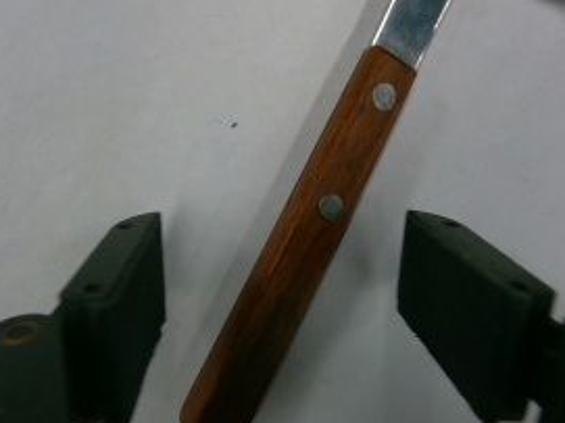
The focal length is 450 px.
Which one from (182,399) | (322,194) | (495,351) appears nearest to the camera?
(495,351)

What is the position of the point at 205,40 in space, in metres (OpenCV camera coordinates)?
(-0.019, -0.041, 0.108)

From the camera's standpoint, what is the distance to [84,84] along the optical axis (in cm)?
10.6

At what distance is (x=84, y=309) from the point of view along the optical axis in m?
0.062

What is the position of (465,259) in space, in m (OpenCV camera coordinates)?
(0.030, 0.008, 0.077)

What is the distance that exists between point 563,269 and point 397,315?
0.142 ft

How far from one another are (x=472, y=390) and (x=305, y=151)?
6.2 cm

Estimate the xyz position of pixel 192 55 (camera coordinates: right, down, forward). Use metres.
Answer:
(-0.022, -0.038, 0.108)

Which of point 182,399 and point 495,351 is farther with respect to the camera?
point 182,399

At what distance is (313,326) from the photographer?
0.373ft

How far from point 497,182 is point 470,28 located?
0.125 ft

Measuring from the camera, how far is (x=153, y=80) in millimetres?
107

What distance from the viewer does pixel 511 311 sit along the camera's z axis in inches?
2.66

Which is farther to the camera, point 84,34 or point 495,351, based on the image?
point 84,34

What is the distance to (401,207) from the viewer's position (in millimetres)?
114

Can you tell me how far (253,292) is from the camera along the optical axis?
9.9 cm

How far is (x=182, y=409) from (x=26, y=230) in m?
0.058

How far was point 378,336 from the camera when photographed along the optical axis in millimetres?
115

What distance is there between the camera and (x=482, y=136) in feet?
0.377

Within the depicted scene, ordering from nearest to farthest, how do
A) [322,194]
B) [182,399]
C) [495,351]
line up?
[495,351]
[322,194]
[182,399]

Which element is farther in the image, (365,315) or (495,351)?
(365,315)

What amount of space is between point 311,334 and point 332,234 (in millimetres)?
34
